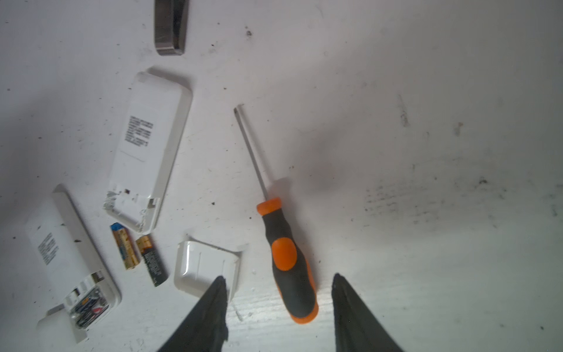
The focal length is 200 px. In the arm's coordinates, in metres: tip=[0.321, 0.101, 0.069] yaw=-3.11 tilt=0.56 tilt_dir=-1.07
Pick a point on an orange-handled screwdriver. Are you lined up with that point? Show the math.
Orange-handled screwdriver: at (289, 265)
Spot straight below the gripper: (294, 255)
Error right in the image ≈ -0.002 m
Error up in the image ≈ -0.006 m
Image right, in the arm's axes = (cos(yaw), sin(yaw)) = (cos(-3.11), sin(-3.11)) = (-1.000, -0.032)
Image up, in the arm's axes = (-sin(yaw), cos(yaw)) = (0.032, -1.000)
Move = error right × image right + error up × image up = -0.002 × (-1.000, -0.032) + (-0.006) × (0.032, -1.000) = (0.002, 0.006) m
Goal = tip + move = (0.321, 0.101) + (0.002, 0.006) = (0.323, 0.107) m
Length of the move = √(0.002² + 0.006²) = 0.006 m
Lined up (within 0.02 m)? 0.006 < 0.02, so yes
